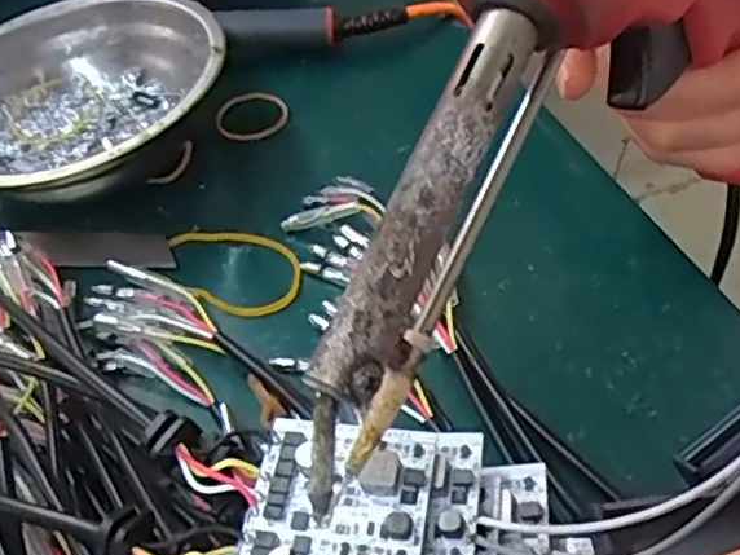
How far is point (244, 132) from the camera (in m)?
0.35
